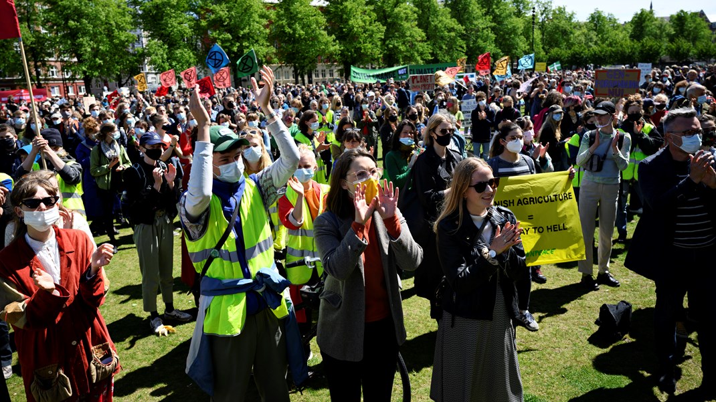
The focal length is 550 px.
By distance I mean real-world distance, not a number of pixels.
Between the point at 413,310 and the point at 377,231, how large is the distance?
3410 mm

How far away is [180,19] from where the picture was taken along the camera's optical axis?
2243 inches

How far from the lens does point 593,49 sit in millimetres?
78562

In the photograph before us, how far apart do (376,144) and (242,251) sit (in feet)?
40.8

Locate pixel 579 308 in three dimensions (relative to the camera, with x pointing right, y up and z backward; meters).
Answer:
(2.65, -1.29, -6.54)

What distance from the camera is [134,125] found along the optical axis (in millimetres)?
13117

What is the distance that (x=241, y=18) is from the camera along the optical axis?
192 ft

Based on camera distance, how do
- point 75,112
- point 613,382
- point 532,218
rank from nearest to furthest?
point 613,382, point 532,218, point 75,112

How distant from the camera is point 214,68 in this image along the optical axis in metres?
13.9

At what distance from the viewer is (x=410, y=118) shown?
36.7 ft

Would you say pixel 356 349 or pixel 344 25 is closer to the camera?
pixel 356 349

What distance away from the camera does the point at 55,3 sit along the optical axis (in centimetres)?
5138

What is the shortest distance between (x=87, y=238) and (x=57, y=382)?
0.97 m

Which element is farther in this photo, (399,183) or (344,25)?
(344,25)

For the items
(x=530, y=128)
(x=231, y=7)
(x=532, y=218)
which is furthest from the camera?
(x=231, y=7)

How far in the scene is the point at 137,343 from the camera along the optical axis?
6.25m

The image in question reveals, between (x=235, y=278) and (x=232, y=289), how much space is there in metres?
0.07

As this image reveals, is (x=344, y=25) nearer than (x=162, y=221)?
No

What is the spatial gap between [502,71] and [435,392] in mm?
26676

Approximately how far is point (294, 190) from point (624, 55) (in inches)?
3258

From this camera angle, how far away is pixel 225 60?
13.8 metres

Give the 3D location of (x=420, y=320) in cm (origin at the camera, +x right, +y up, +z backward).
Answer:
(74, -141, -643)

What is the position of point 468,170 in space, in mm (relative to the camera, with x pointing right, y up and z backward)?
(749, 205, -3719)
